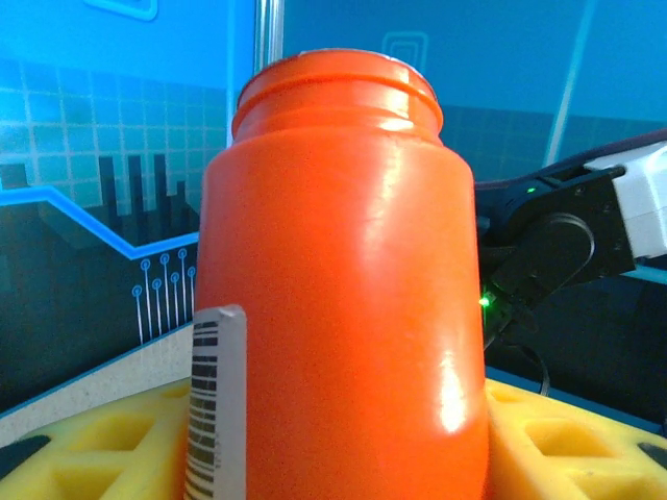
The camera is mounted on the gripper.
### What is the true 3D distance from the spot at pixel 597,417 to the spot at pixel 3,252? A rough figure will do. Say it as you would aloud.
Five hundred eighty-eight millimetres

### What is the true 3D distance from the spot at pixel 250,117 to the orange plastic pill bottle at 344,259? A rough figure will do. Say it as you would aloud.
Thirty-four millimetres

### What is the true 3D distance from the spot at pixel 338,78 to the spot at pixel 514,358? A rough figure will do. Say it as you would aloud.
Seven hundred two millimetres

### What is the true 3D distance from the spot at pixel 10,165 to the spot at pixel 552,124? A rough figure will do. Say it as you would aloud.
Six hundred ninety-one millimetres

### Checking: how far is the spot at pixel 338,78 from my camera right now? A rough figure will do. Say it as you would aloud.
Sixty-six millimetres

